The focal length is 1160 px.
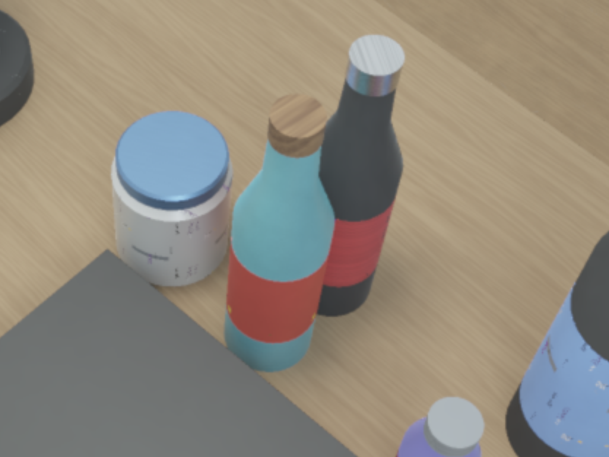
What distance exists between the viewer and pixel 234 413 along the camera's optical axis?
2.379ft

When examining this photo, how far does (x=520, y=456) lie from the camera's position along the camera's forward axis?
76.3 cm

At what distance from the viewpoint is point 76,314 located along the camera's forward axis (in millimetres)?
754

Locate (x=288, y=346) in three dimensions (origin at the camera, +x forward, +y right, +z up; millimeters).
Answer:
(759, -11, -77)

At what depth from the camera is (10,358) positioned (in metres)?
0.731

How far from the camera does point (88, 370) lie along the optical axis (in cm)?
73.2

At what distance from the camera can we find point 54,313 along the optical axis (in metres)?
0.753

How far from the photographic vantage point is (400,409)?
77.8 cm

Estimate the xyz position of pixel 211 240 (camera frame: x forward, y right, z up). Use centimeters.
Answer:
(78.0, -6.3, -0.8)

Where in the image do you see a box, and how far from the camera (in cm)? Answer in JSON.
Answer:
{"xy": [148, 444], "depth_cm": 70.7}

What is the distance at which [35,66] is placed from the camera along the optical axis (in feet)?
3.016
